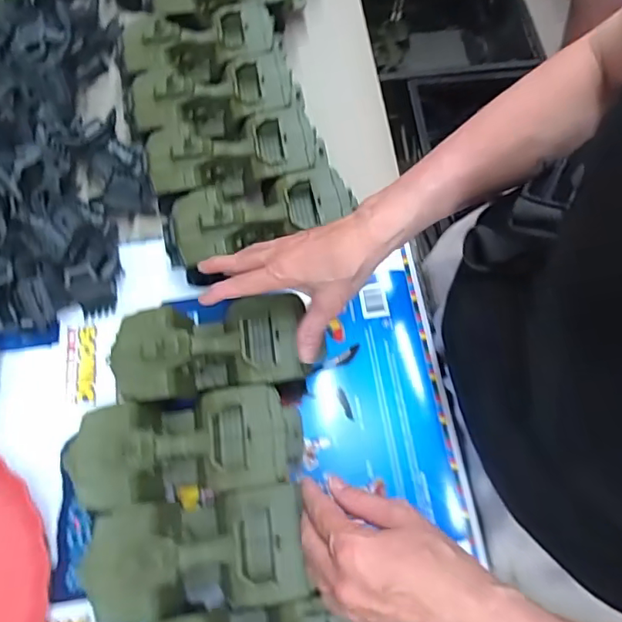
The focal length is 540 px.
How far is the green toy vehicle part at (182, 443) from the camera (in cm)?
46.2
